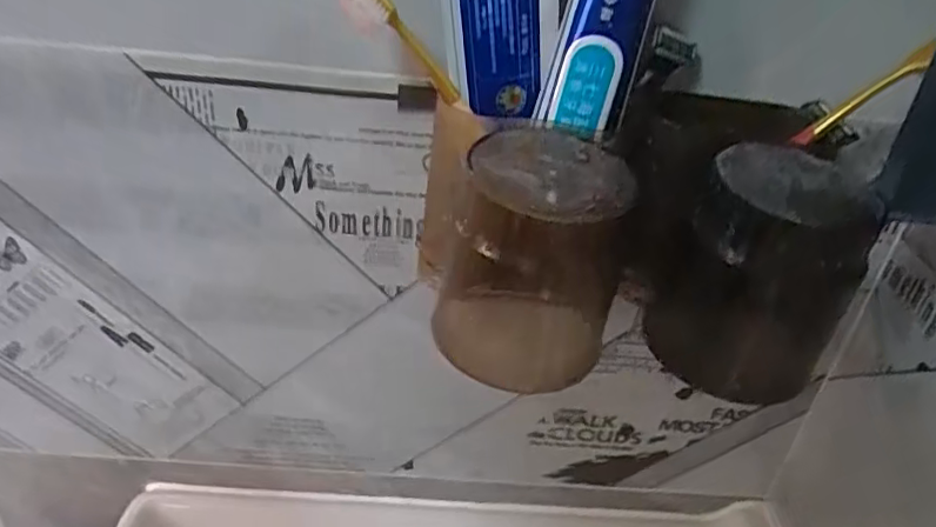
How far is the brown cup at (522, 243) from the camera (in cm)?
30.4
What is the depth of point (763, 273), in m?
0.279
